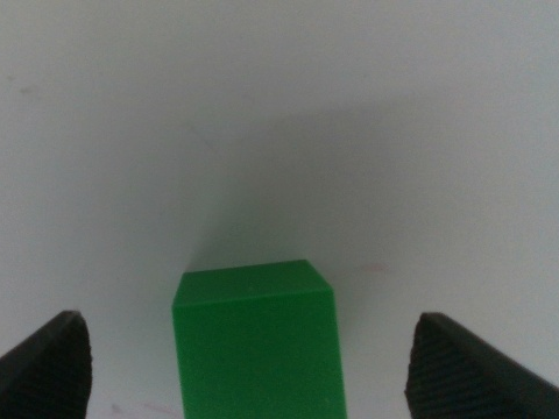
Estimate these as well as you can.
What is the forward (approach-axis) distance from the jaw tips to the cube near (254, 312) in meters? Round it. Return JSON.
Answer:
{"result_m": 0.04}
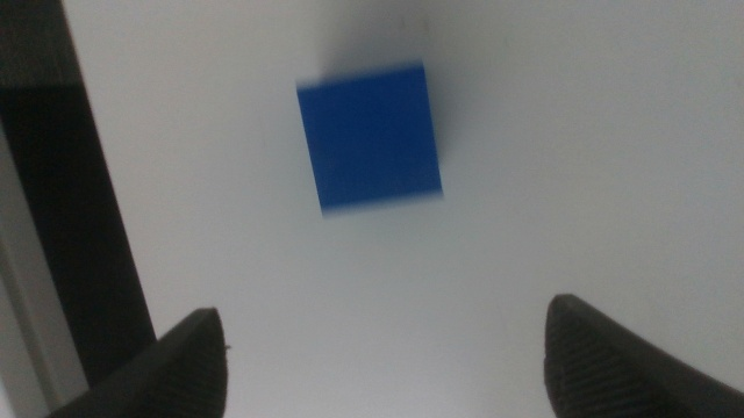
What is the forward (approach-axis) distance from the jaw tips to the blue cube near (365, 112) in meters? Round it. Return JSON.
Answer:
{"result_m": 0.10}
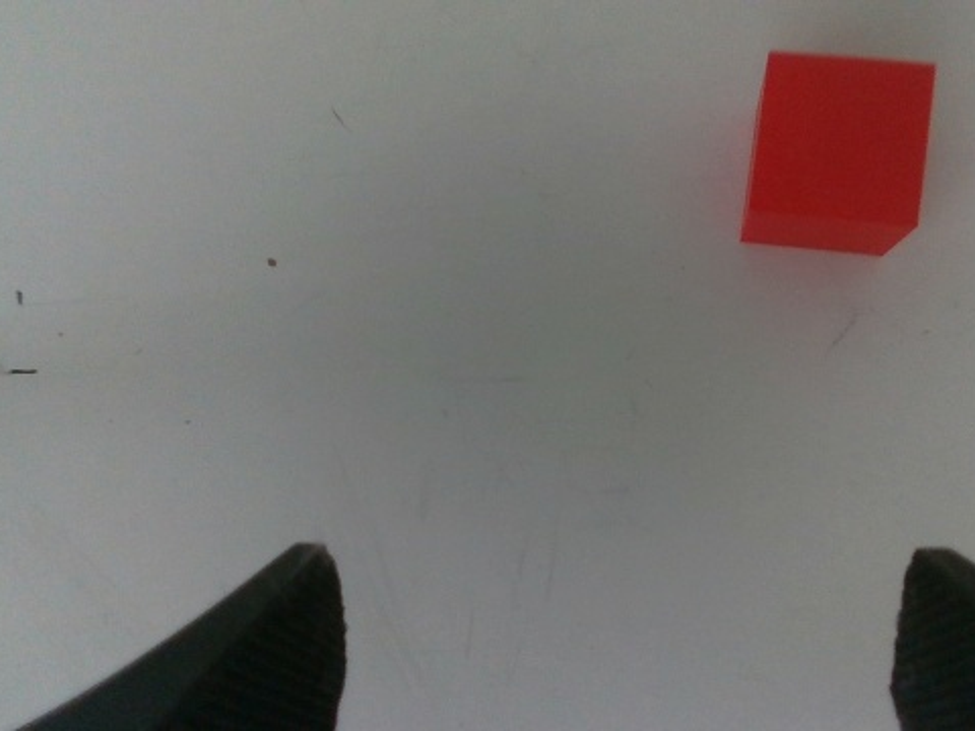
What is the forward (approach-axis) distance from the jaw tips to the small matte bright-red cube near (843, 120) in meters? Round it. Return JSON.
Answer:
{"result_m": 0.18}
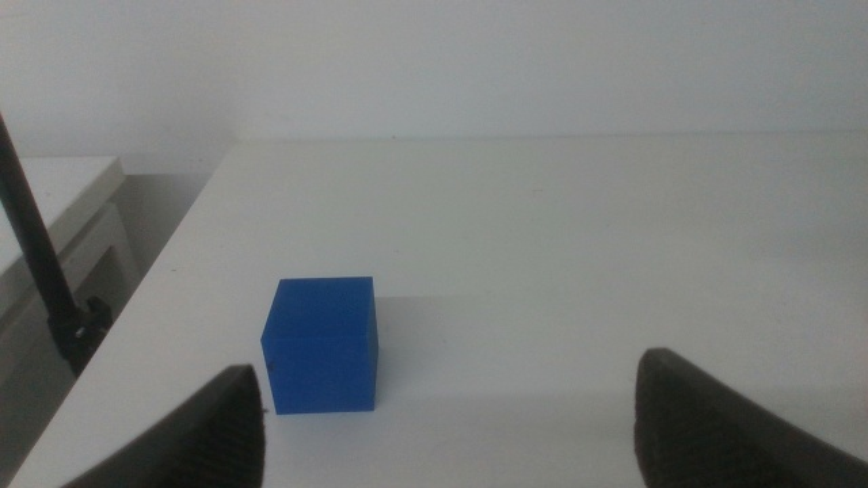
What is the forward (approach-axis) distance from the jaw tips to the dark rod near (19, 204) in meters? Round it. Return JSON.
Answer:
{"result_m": 0.31}
